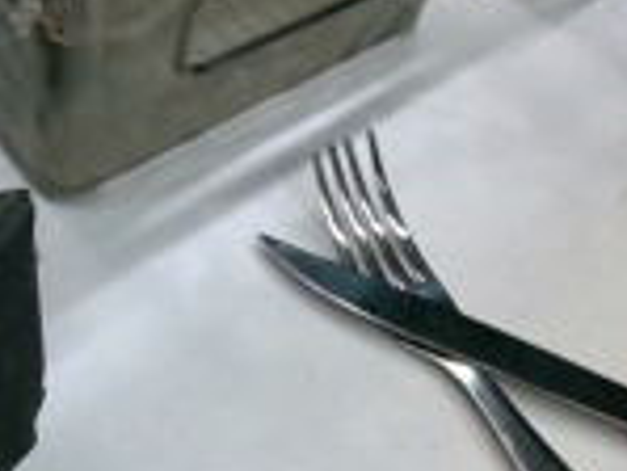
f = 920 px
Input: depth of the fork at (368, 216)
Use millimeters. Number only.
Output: 258
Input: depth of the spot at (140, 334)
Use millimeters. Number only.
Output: 220
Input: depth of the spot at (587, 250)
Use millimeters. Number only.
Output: 272
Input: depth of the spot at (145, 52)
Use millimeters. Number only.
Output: 209
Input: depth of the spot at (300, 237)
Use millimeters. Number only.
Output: 249
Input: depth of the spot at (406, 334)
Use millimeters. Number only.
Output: 234
